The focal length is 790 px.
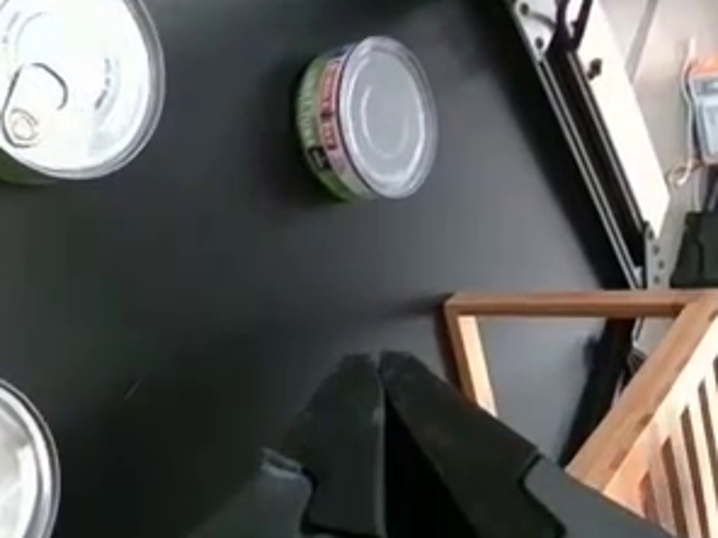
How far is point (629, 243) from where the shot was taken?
74.1 centimetres

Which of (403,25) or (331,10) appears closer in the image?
(331,10)

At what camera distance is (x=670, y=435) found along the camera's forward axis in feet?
1.12

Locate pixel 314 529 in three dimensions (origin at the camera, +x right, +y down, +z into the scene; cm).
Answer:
(-0.4, 2.0, 6.2)

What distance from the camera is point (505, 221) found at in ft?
1.95

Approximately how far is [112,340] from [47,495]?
7.9 cm

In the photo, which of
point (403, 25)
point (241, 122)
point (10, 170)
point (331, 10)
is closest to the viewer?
point (10, 170)

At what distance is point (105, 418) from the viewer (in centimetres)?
31.9

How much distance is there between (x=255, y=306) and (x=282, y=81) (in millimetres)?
119

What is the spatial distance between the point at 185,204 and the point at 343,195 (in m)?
0.10

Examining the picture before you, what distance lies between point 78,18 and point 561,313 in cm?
31.7

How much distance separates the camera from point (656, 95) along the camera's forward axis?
3170 millimetres

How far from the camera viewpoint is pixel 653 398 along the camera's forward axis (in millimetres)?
340

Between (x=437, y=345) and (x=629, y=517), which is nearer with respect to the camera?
(x=629, y=517)

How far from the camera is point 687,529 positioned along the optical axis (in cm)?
35.3

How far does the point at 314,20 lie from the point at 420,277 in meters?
0.17

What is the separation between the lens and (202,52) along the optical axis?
367 mm

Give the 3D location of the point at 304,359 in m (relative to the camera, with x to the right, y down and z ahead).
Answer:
(-0.030, 0.048, 0.417)

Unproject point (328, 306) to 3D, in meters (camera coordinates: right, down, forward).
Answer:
(-0.018, 0.020, 0.434)

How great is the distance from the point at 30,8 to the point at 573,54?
471mm

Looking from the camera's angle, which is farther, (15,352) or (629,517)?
(15,352)

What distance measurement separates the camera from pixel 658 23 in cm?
321.9

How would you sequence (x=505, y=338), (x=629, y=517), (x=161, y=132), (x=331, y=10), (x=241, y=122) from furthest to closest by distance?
(x=505, y=338) > (x=331, y=10) > (x=241, y=122) > (x=161, y=132) > (x=629, y=517)
